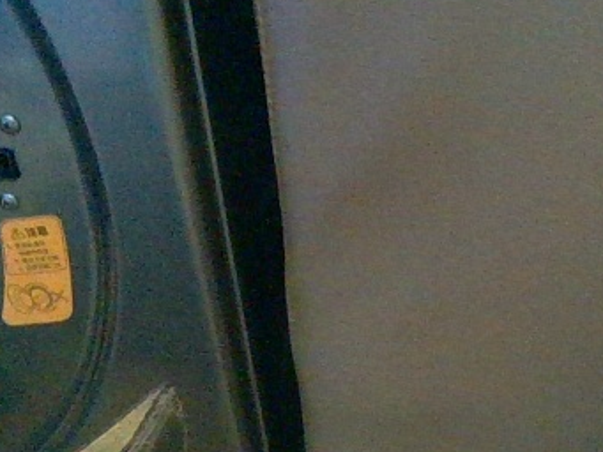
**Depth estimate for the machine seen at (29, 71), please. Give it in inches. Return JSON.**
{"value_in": 11.7}

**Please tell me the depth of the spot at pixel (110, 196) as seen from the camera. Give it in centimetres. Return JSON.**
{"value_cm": 32.3}

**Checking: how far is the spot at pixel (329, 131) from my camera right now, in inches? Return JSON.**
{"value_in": 12.1}

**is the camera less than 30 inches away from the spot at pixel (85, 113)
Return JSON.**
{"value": true}

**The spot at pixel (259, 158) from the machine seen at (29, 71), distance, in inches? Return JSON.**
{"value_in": 4.1}

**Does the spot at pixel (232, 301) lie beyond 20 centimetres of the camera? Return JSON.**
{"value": true}

